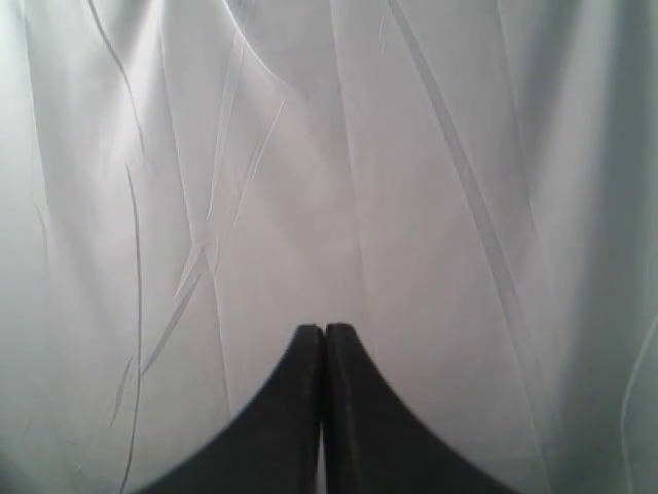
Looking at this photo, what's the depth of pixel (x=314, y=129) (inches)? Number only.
30.8
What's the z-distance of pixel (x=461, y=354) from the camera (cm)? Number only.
76.0
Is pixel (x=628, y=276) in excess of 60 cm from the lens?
Yes
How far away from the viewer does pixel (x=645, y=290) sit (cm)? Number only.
74.1
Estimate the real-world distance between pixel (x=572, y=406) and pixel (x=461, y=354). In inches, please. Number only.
6.9
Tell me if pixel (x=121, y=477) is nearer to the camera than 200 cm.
Yes
